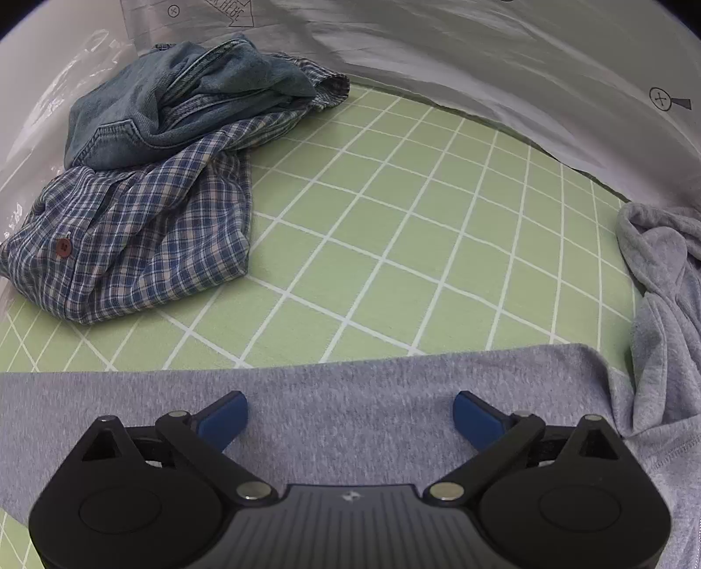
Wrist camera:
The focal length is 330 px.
The picture puts the point at column 441, row 395 at a depth of 6 inches.
Measured from the camera, the point at column 574, row 401 is 6 inches away.
Looking at the point at column 239, row 230 and the point at column 404, row 206, what sits nearer the lens is the point at column 239, row 230.
The point at column 441, row 395 and the point at column 239, row 230 sit about 6 inches from each other.
Relative to the camera, the point at column 464, row 123 sits at a depth of 11 inches.
